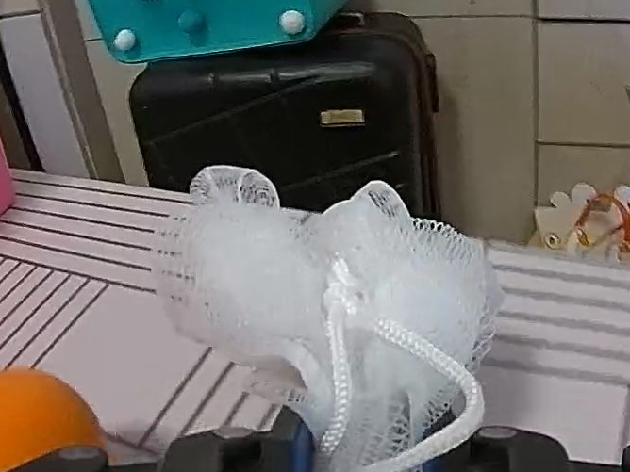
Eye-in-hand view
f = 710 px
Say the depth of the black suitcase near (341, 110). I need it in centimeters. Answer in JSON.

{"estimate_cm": 78.1}

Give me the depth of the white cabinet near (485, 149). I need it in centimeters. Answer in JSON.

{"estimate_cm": 101.9}

